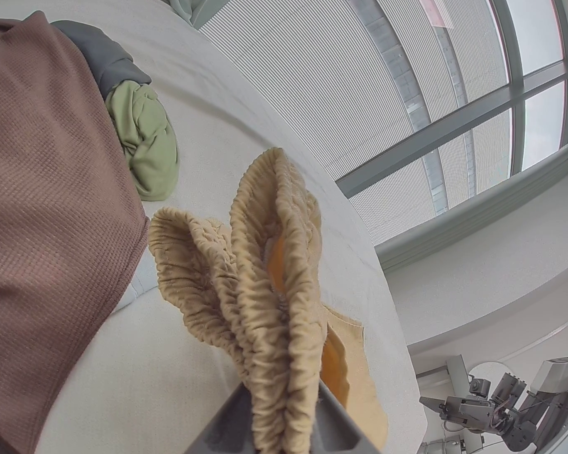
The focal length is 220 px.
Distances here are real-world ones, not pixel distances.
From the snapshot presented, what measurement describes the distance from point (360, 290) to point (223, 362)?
53.4 centimetres

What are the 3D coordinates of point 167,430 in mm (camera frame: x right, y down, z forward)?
(-79, 134, 93)

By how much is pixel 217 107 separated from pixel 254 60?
792 millimetres

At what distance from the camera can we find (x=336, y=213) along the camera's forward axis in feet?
2.806

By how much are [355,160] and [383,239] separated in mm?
882

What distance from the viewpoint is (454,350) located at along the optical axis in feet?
5.651

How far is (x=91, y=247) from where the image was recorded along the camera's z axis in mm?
98

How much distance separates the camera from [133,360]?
4.19 inches

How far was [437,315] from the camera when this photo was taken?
1666 millimetres

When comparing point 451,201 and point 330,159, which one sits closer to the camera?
point 330,159

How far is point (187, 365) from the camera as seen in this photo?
0.134 m

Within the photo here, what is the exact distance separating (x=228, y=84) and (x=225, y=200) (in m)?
0.512

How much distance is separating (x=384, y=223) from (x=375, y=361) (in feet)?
5.136

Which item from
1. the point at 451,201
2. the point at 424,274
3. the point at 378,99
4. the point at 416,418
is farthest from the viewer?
the point at 424,274

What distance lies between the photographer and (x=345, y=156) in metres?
1.457

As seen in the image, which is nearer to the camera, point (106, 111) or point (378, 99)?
point (106, 111)

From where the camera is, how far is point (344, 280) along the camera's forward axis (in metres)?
0.525

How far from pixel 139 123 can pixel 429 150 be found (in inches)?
64.62

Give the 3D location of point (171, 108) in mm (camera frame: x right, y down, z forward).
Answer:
(-167, -184, 286)

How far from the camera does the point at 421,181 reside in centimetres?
152.4

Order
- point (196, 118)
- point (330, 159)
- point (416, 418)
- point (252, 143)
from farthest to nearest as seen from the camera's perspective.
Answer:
point (330, 159) → point (416, 418) → point (252, 143) → point (196, 118)

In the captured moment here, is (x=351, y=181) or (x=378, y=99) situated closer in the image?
(x=378, y=99)

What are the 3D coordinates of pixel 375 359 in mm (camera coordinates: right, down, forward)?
(232, 321, 447)
